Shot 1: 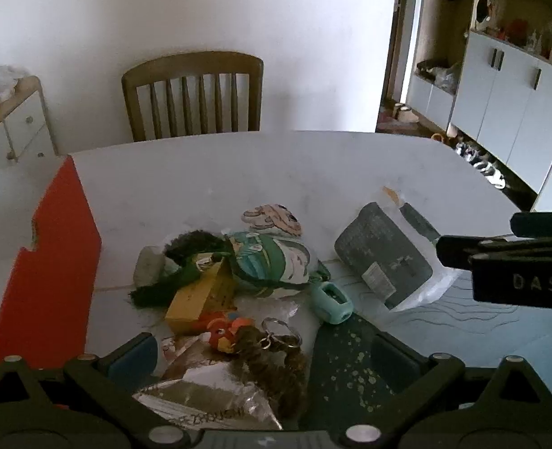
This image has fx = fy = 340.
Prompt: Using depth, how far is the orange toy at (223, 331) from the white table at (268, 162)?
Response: ~30.6cm

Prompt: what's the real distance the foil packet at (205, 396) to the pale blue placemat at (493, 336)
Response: ~25.6cm

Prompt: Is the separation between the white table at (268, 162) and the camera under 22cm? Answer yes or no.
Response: no

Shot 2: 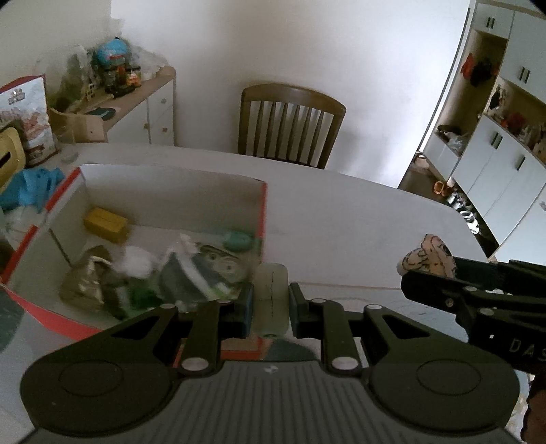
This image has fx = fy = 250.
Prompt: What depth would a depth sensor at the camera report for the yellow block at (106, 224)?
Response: ~31.3cm

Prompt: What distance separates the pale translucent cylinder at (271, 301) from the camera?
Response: ~13.3cm

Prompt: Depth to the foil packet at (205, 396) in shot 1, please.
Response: ~15.8cm

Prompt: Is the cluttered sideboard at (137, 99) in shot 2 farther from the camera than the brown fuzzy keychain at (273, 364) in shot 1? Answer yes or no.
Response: yes

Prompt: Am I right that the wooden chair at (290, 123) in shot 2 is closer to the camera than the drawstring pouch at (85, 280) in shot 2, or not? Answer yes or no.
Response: no

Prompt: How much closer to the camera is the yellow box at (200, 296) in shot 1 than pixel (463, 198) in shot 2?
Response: 177.8cm

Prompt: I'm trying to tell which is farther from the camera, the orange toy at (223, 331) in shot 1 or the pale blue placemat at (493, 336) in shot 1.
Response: the pale blue placemat

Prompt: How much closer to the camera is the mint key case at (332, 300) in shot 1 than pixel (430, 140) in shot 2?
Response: 221.1cm

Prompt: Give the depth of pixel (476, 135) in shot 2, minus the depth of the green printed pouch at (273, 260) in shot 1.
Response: 151.8cm

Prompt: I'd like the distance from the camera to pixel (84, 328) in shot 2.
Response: ~15.3cm

